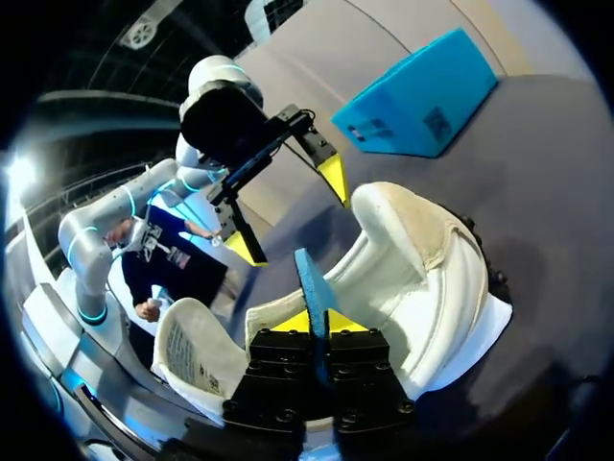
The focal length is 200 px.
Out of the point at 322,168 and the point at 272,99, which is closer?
the point at 322,168

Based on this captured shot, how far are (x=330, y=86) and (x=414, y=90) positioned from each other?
62.63 inches

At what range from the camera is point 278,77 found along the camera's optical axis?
1.263 meters

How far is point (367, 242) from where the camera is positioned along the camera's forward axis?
11.5cm

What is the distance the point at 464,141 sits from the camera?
22.3 centimetres

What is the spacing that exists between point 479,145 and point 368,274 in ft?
0.815

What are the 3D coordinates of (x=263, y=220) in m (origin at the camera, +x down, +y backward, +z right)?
(-0.160, -2.000, -0.585)

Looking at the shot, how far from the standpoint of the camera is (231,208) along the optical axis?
17.9cm

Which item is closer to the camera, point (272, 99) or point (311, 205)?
point (311, 205)

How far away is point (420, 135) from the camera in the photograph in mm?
251

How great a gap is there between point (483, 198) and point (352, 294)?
16.7cm

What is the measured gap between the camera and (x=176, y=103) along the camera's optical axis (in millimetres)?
3549

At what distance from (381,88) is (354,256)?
0.243 meters

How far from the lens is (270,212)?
1.912m

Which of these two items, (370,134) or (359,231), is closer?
(359,231)

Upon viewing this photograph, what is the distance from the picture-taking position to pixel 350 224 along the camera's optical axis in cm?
35.0

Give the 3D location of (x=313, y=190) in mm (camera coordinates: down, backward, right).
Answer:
(-169, -739, -28)
